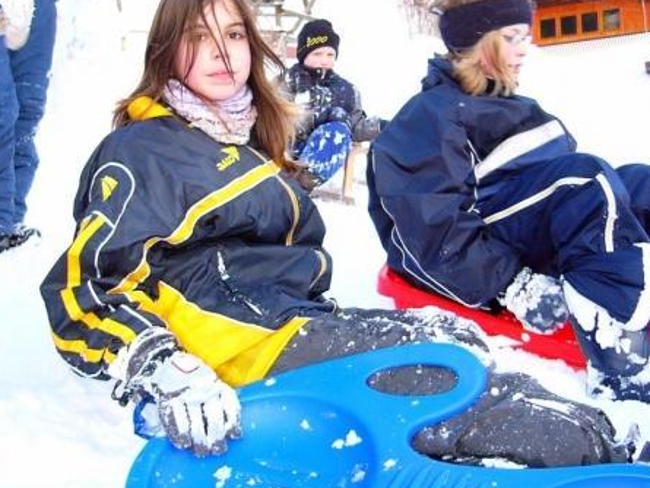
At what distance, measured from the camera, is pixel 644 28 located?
794 inches

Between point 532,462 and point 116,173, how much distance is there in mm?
849

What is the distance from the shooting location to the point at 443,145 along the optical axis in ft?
6.05

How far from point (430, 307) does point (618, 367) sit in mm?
453

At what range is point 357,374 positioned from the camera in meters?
1.20

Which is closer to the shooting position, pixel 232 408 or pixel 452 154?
pixel 232 408

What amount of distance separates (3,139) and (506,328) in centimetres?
167

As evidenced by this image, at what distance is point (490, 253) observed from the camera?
1.84 meters

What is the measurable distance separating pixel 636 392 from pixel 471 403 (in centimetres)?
67

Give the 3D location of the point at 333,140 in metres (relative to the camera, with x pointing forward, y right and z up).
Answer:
(4.15, 0.05, 0.58)

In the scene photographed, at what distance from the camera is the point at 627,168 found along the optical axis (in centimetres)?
211

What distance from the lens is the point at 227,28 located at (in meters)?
1.58

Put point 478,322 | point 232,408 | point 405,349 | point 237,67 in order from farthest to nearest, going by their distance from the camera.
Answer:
point 478,322
point 237,67
point 405,349
point 232,408

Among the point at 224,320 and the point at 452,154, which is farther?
the point at 452,154

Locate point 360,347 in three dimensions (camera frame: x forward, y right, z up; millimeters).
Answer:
(1332, 62, -184)

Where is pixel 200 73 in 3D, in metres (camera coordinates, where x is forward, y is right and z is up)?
(1.55, -0.26, 0.36)

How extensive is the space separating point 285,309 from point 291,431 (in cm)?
31

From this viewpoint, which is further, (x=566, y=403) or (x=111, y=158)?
(x=111, y=158)

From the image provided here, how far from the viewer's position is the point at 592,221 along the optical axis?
1.70 meters

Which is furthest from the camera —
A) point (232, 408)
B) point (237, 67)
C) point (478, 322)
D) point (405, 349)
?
point (478, 322)

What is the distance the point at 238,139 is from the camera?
5.08 ft

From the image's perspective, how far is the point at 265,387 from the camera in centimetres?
116

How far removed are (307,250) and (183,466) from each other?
2.03ft
